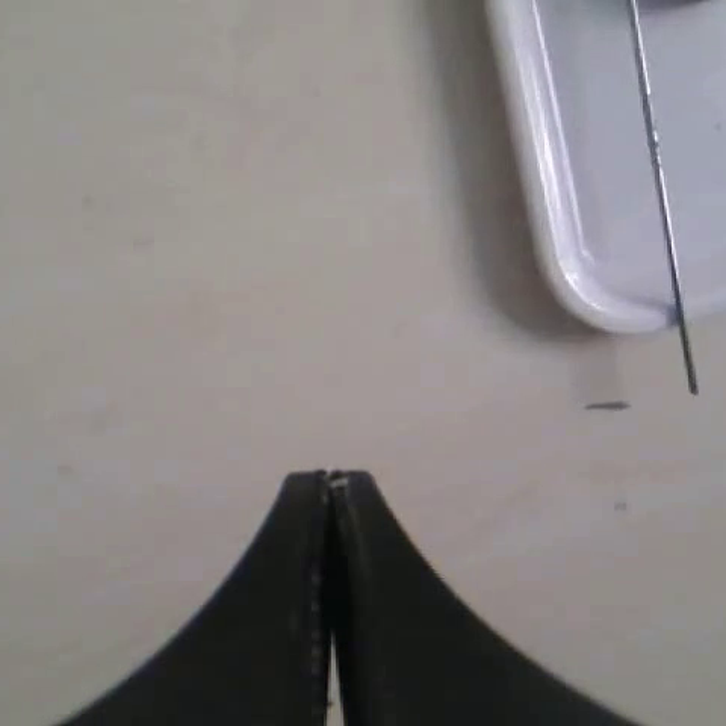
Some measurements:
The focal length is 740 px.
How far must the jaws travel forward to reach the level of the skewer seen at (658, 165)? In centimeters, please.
12.5cm
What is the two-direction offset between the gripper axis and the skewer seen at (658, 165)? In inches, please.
right: 3.9in, up: 1.5in
